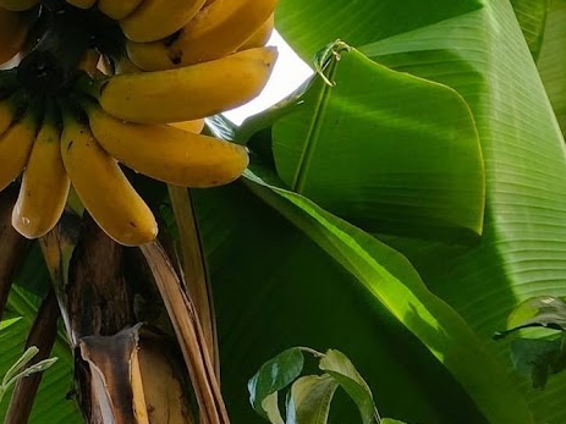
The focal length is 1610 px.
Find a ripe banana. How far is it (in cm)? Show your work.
Pixel: (188, 88)
Endpoints: (103, 108), (271, 69)
Apparent span = √((271 - 103)² + (108 - 69)²) = 172 px
True span ≈ 12.0 cm
Depth = focal length · true span / apparent span = 1610 · 12.0 / 172 = 112.3 cm
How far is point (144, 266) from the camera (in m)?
1.30
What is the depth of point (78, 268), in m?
1.31
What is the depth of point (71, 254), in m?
1.31
